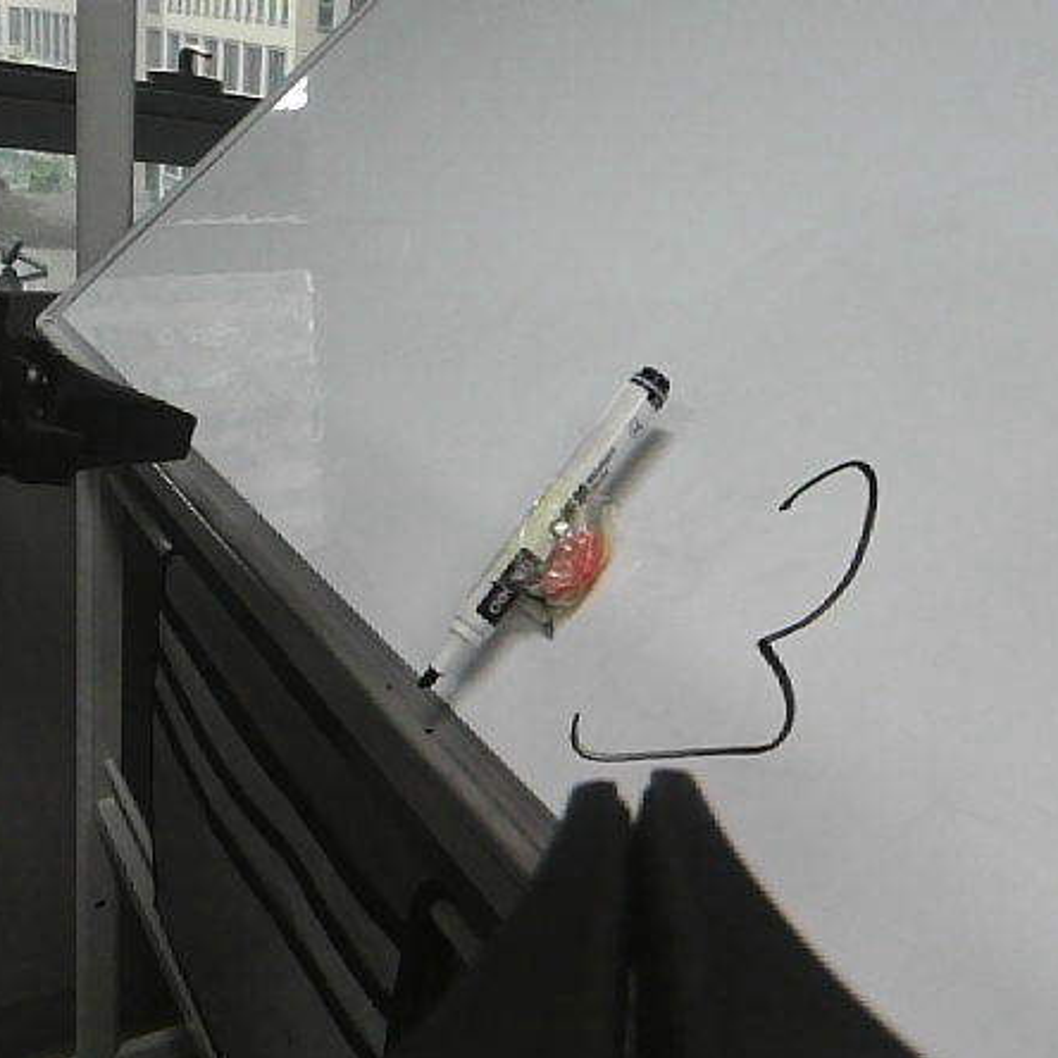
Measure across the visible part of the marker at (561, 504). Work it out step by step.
Actual size ≈ 13.7 cm
Endpoints: (426, 687), (659, 373)
Size in pixels = √((659 − 426)² + (687 − 373)²) = 391 px
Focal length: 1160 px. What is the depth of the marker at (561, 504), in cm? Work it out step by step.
Distance = focal length × actual size ÷ size in pixels = 1160 × 13.7 ÷ 391 = 40.6 cm
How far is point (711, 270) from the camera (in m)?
0.479
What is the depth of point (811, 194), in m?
0.470
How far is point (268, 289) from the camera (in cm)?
69.6
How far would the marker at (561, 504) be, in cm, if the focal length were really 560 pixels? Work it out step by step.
Distance = focal length × actual size ÷ size in pixels = 560 × 13.7 ÷ 391 = 19.6 cm
